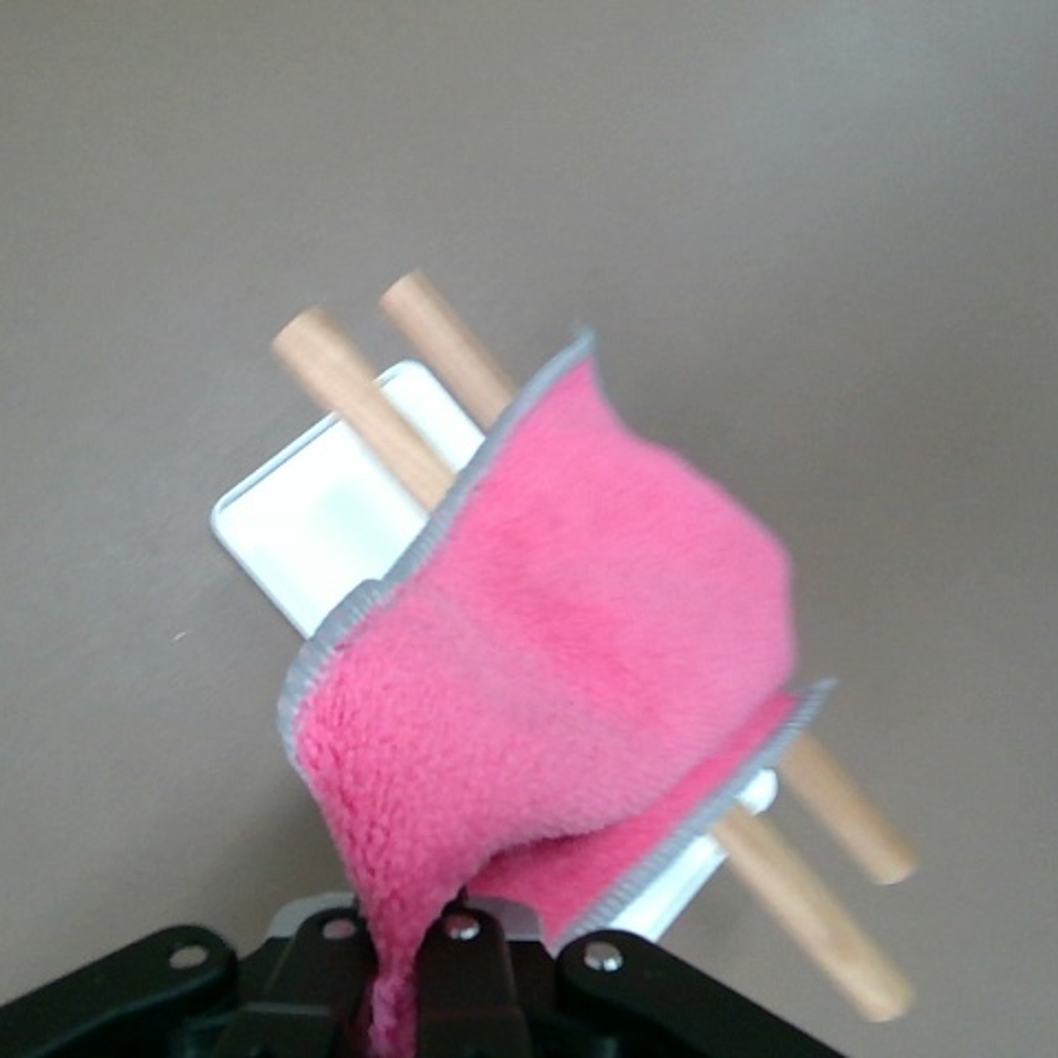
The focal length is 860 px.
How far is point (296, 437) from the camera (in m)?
0.333
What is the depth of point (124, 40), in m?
0.342
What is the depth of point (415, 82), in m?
0.372
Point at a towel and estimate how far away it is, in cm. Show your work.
Pixel: (567, 640)
Endpoints: (377, 583), (647, 879)
Size in the image = √((647 - 377)² + (879 - 583)²) = 401 px
True size ≈ 7.7 cm
Depth = focal length × true size / size in the image = 860 × 7.7 / 401 = 16.5 cm
